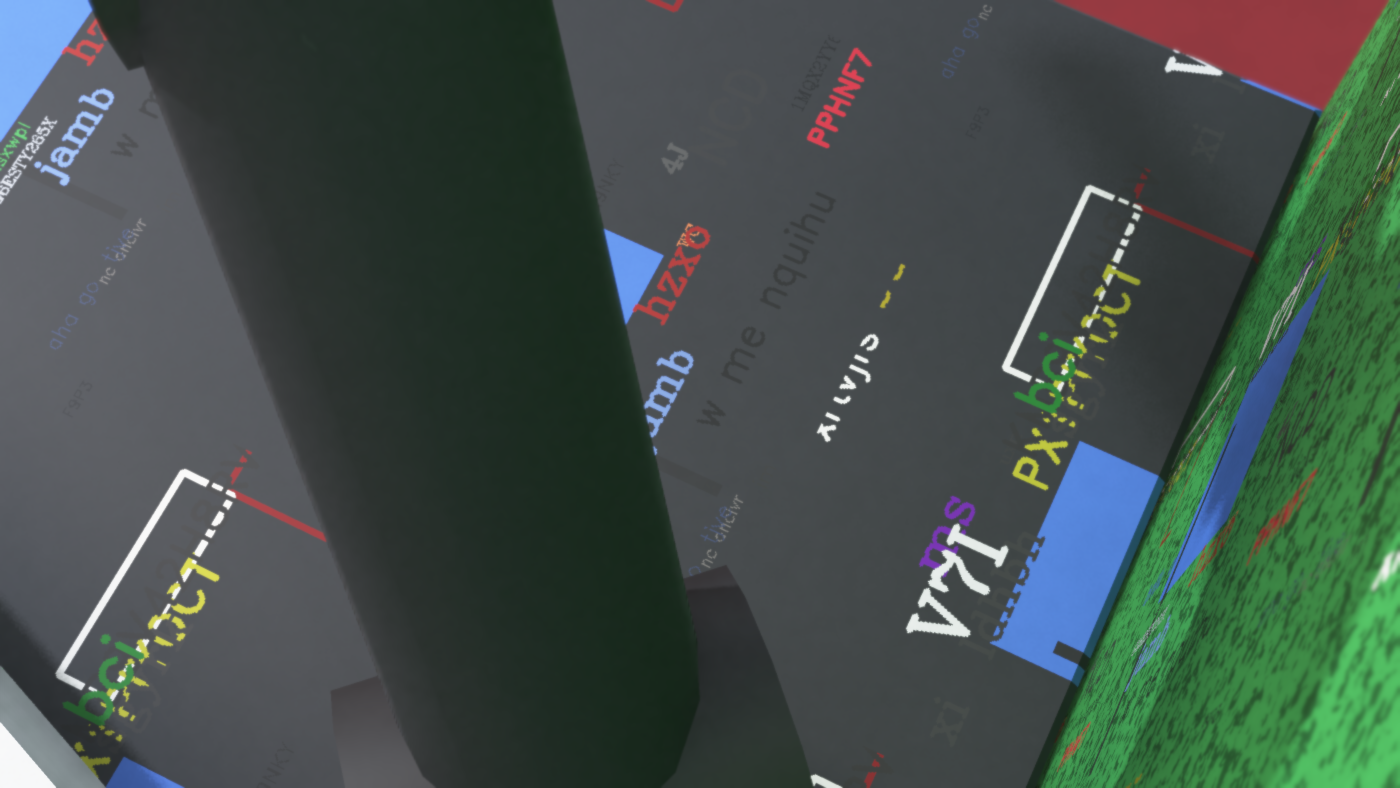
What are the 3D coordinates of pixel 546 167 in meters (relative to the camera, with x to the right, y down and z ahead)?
(-0.017, -0.024, 0.216)

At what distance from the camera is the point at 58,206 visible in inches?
18.95

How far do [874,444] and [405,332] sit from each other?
0.840 ft

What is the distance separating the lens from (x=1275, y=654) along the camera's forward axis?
219 millimetres

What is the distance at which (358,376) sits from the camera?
0.220 m

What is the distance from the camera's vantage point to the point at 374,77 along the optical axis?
0.196 meters

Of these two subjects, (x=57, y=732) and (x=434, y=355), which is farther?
(x=57, y=732)

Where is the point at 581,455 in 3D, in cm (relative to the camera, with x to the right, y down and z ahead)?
(-1.4, 0.7, 23.6)

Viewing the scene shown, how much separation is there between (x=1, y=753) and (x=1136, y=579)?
0.234m

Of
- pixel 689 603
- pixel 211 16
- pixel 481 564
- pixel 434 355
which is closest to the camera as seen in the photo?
pixel 211 16

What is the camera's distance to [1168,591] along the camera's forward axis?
0.358 m

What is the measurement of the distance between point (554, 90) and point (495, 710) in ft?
0.276

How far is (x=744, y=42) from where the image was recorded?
0.499 metres

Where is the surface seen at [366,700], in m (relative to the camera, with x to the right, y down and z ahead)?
(-0.048, 0.044, 0.289)

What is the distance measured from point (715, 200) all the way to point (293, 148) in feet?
0.941

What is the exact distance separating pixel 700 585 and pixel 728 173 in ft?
0.672

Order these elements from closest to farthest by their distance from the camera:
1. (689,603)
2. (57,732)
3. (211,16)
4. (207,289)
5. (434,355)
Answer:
(211,16)
(434,355)
(689,603)
(57,732)
(207,289)

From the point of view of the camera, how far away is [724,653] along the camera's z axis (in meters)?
0.284

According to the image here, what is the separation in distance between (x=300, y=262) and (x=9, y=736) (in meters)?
0.186

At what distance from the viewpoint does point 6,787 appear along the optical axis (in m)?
0.356

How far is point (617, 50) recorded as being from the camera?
19.59 inches

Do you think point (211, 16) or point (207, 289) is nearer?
point (211, 16)
